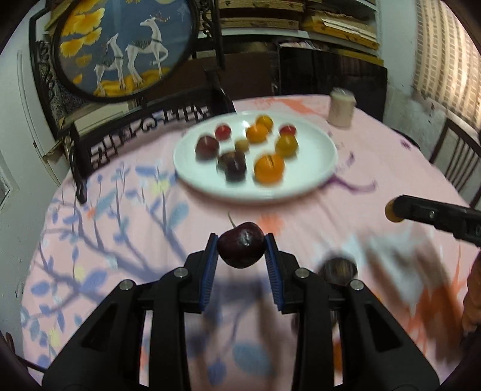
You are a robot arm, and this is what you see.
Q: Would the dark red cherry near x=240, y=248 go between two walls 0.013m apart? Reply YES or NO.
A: NO.
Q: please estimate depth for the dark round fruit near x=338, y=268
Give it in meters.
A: 0.14
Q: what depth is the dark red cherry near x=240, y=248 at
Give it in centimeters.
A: 11
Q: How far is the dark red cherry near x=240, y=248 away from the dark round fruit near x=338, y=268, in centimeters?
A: 10
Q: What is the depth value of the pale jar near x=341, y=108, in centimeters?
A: 35
